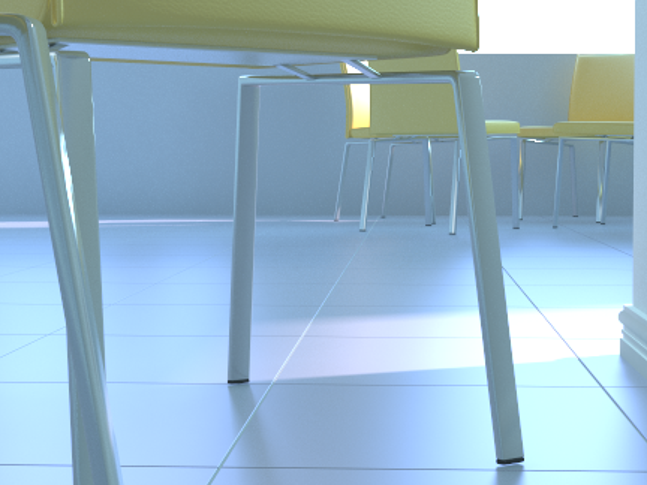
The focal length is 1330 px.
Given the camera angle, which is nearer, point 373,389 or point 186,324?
point 373,389

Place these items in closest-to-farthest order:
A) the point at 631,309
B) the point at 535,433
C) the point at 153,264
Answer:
the point at 535,433
the point at 631,309
the point at 153,264

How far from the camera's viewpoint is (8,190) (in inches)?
236

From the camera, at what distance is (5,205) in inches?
236

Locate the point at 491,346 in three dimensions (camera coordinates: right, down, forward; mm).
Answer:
(134, 82, 1050)

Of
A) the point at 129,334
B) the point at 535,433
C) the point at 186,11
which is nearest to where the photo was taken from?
the point at 186,11

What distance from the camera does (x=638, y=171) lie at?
1.59m

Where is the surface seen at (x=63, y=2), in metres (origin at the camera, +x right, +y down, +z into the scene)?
(-0.17, -0.16, 0.88)

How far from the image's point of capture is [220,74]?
5888 millimetres

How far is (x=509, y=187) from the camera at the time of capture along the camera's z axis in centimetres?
583

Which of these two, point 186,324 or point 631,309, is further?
point 186,324

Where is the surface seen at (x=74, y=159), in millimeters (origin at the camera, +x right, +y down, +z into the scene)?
(-164, -55, 880)

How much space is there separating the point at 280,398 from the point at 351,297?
1007 millimetres

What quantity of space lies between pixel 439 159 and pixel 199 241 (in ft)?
6.94

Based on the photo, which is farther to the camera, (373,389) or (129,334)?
(129,334)

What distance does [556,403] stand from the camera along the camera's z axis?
1.32 meters

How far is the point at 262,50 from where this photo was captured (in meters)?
1.07

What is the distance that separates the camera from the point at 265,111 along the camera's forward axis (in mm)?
5884

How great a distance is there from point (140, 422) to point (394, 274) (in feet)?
5.30

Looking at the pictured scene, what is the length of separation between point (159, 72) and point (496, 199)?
1.60m

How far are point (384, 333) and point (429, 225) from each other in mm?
3057

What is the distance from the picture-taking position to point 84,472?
0.86m

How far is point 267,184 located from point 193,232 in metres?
1.48
